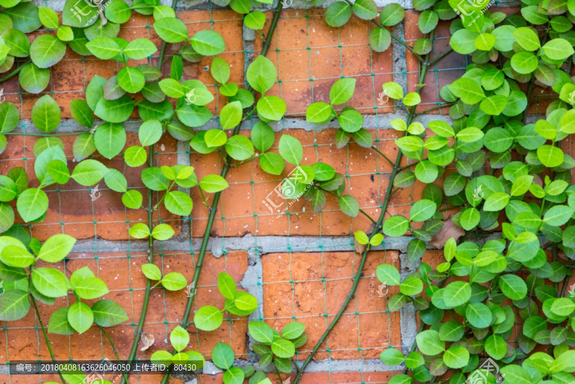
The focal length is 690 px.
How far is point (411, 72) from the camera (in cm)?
67.3
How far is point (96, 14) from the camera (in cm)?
64.9
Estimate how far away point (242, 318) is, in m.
0.667
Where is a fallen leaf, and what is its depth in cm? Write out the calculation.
Pixel: (446, 233)
Edges: (432, 245), (456, 225)
Span in pixels = sqrt((456 - 432)**2 + (245 - 225)**2) = 31 px
True span ~ 3.0 cm
Depth = focal length * true span / span in pixels = 690 * 3.0 / 31 = 66.8 cm
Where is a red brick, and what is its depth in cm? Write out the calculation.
Pixel: (329, 301)
Edges: (263, 270), (400, 335)
Span in pixels = sqrt((400 - 263)**2 + (335 - 270)**2) = 152 px
True span ~ 14.8 cm
Depth = focal length * true span / span in pixels = 690 * 14.8 / 152 = 67.2 cm
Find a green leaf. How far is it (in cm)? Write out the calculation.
Pixel: (261, 74)
Edges: (260, 55), (261, 93)
Span in pixels = sqrt((261 - 260)**2 + (93 - 55)**2) = 38 px
True span ~ 3.5 cm
Depth = focal length * true span / span in pixels = 690 * 3.5 / 38 = 63.6 cm
